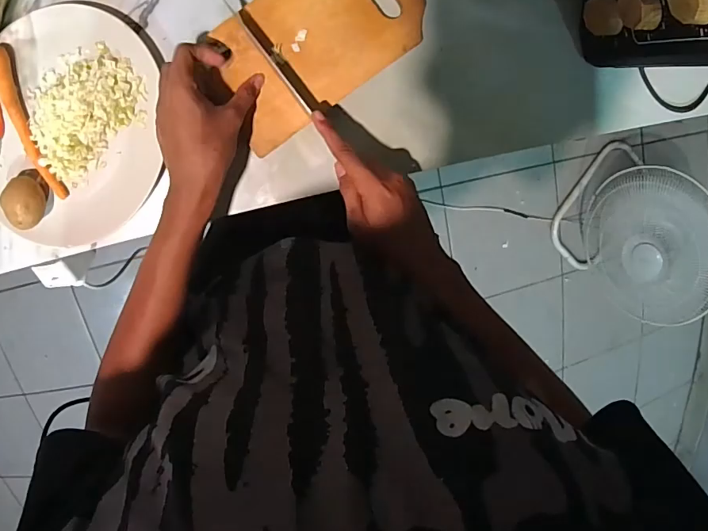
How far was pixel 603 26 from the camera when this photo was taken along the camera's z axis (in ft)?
1.338

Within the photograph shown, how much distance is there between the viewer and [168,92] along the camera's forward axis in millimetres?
383

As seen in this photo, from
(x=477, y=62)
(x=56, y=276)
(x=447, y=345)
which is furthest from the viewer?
(x=56, y=276)

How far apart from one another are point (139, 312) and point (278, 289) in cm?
12.5

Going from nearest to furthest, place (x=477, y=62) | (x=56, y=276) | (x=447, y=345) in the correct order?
(x=447, y=345) < (x=477, y=62) < (x=56, y=276)

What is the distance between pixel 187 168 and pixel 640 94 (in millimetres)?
542

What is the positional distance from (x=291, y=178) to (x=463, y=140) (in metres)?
0.193

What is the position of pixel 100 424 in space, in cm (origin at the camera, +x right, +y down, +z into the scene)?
(-21.7, 14.1, 36.5)

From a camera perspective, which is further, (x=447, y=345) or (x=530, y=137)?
(x=530, y=137)

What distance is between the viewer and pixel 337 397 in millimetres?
269

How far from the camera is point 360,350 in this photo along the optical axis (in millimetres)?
313

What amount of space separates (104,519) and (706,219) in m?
1.433

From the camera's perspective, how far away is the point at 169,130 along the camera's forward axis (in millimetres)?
385

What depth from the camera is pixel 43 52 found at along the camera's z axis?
0.397 m

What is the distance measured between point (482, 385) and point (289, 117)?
0.318 m

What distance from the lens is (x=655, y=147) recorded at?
1.607 metres

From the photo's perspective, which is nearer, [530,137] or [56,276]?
[530,137]

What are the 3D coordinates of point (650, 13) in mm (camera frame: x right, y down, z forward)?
(274, -224, 341)

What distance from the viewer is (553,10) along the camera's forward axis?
0.475 metres

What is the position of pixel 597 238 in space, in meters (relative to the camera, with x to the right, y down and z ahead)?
(0.780, -0.074, 1.425)

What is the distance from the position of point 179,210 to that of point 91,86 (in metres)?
0.172

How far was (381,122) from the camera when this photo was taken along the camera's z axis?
0.486m
